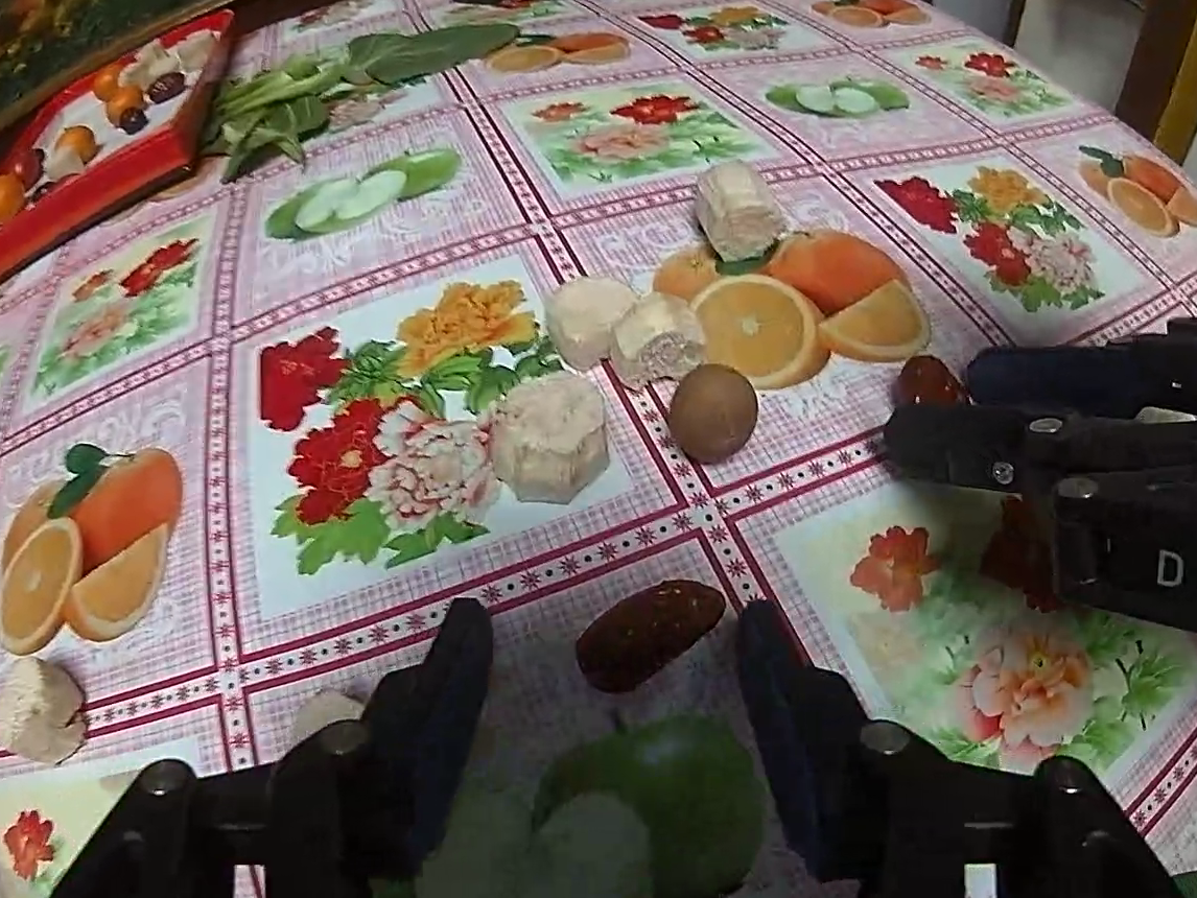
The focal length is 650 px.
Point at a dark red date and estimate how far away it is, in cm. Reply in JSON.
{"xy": [651, 647], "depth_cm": 11.9}
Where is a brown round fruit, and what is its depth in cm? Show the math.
Location: (712, 412)
Edge pixels: (679, 448), (745, 378)
Apparent size = sqrt((745 - 679)^2 + (448 - 378)^2) = 96 px
Physical size ≈ 2.2 cm
Distance from the camera = focal length * physical size / apparent size = 650 * 2.2 / 96 = 14.9 cm
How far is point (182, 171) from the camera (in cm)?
26.0
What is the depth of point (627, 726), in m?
0.12
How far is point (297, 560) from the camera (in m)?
0.14
